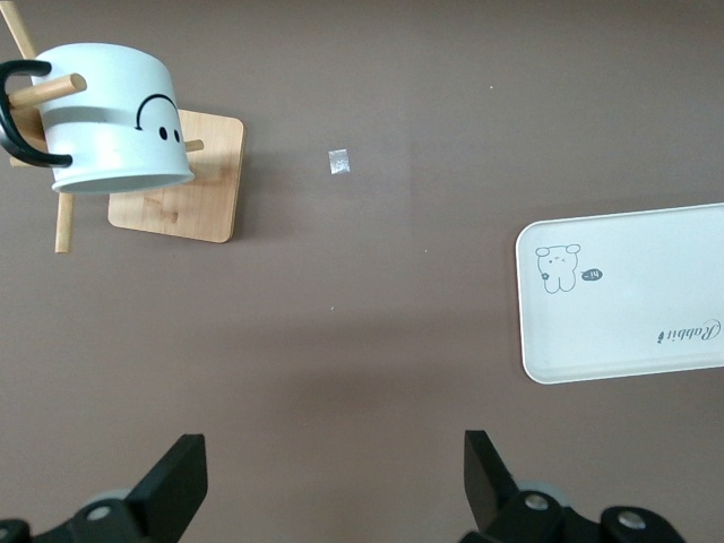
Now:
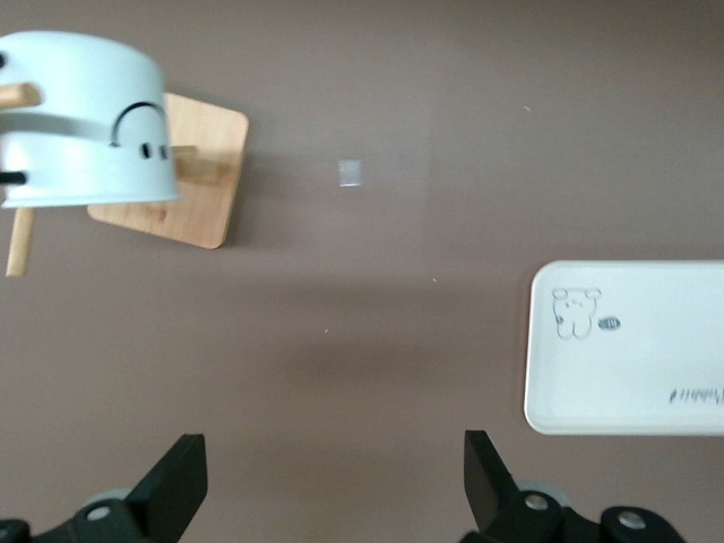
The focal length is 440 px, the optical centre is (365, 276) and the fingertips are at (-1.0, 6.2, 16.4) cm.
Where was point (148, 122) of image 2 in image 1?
[163, 110]
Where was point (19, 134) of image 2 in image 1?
[64, 125]
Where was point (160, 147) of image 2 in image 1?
[174, 131]
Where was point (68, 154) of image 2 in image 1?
[102, 137]
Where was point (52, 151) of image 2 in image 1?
[90, 136]
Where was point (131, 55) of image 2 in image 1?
[147, 57]
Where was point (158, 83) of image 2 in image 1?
[169, 80]
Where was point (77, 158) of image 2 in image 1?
[110, 141]
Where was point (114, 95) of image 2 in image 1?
[136, 89]
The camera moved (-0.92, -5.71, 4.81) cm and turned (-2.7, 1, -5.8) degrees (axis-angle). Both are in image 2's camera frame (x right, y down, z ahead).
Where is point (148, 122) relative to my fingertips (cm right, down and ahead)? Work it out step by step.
Match in image 1: (163, 110)
Lens distortion: small
With the camera's turn undone = (163, 110) rotated by (2.7, -1, 5.8) degrees = (169, 64)
Shift in y = 64 - 122 = -58 px
Pixels from centre = 64 - 276 = -212 px
Depth = (focal length · move down - pixels from centre · move ahead) / shift = (440 · (-5.71) - (-212) · 4.81) / (-58) = (-2512.4 - (-1019.72)) / (-58) = -1492.68 / (-58) = 25.7 cm
Right of the camera ≈ -12.8 cm
Down from the camera ≈ -9.1 cm
Offset = (right, down, depth) - fingertips = (-12.8, -9.1, 25.7) - (-1.0, 6.2, 16.4) = (-11.8, -15.3, 9.3) cm
Between the fingers? no
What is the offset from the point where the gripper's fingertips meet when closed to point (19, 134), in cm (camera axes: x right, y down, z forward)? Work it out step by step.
Match in image 1: (64, 125)
Lens distortion: small
With the camera's turn undone = (64, 125) rotated by (2.7, -1, 5.8) degrees = (65, 68)
Shift in y = 68 - 134 = -66 px
Pixels from centre = 68 - 276 = -208 px
Depth = (focal length · move down - pixels from centre · move ahead) / shift = (440 · (-5.71) - (-208) · 4.81) / (-66) = (-2512.4 - (-1000.48)) / (-66) = -1511.92 / (-66) = 22.9 cm
Right of the camera ≈ -18.2 cm
Down from the camera ≈ -7.5 cm
Offset = (right, down, depth) - fingertips = (-18.2, -7.5, 22.9) - (-1.0, 6.2, 16.4) = (-17.2, -13.7, 6.5) cm
Between the fingers? no
